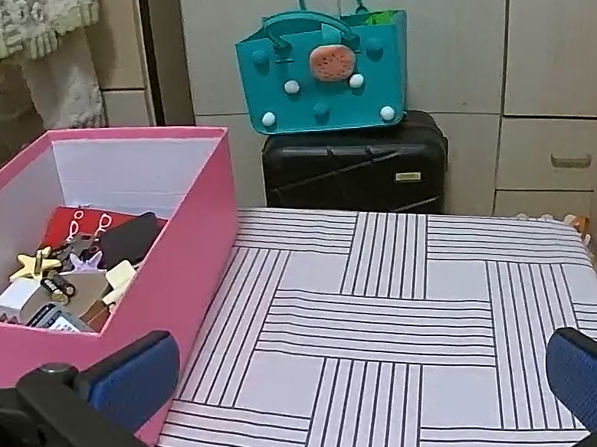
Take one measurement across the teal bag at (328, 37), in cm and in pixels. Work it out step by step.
Real size ≈ 31.0 cm
Endpoints: (238, 43), (405, 33)
Size in the image = √((405 - 238)² + (43 - 33)²) = 167 px
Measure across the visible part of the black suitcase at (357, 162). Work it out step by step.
Real size ≈ 35.1 cm
Endpoints: (263, 162), (447, 162)
Size in the image = 447 - 263 = 184 px
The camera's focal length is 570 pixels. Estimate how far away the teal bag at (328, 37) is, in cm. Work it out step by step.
Depth = focal length · real size / size in the image = 570 · 31.0 / 167 = 105.8 cm
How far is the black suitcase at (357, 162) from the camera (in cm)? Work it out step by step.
Depth = focal length · real size / size in the image = 570 · 35.1 / 184 = 108.7 cm
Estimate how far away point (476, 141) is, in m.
1.286
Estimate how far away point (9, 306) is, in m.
0.407
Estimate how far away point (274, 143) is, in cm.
109.7
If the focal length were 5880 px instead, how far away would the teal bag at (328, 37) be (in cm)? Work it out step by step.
Depth = focal length · real size / size in the image = 5880 · 31.0 / 167 = 1091.5 cm
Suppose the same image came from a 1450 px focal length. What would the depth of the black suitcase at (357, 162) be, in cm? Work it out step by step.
Depth = focal length · real size / size in the image = 1450 · 35.1 / 184 = 276.6 cm
